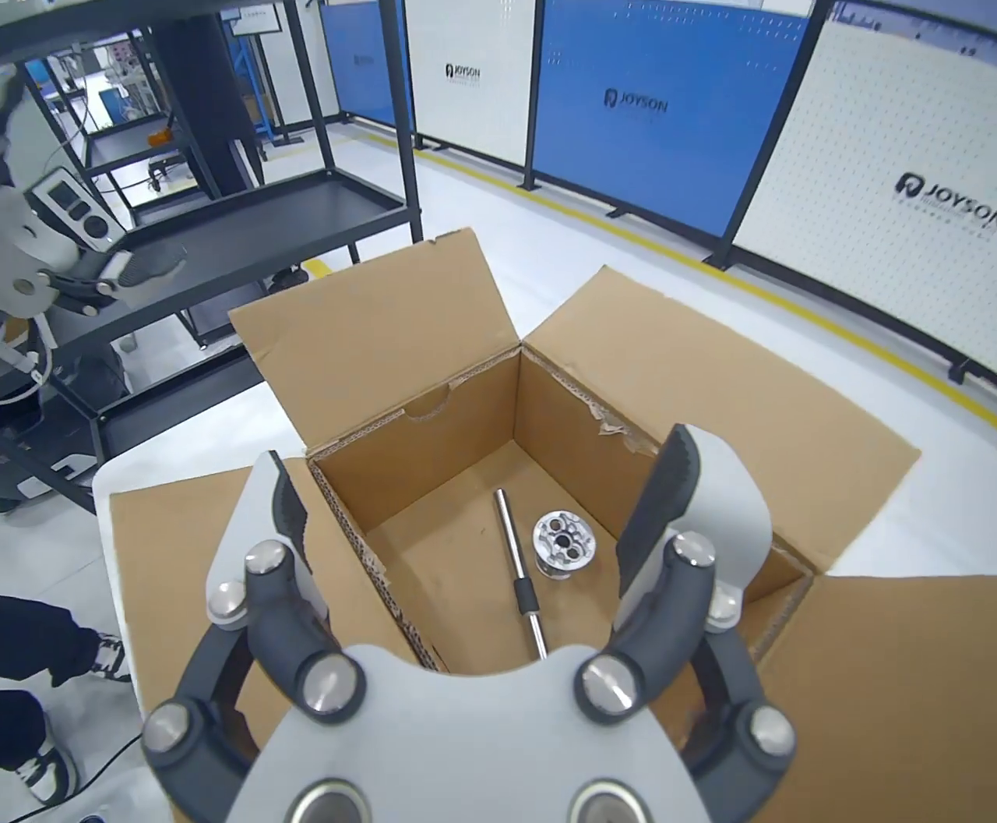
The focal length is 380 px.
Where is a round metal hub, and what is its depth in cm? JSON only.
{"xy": [563, 545], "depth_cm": 35.5}
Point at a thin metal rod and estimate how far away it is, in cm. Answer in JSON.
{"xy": [511, 538], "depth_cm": 39.7}
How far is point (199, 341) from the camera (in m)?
1.547
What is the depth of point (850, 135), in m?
1.346
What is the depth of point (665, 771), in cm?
5.1
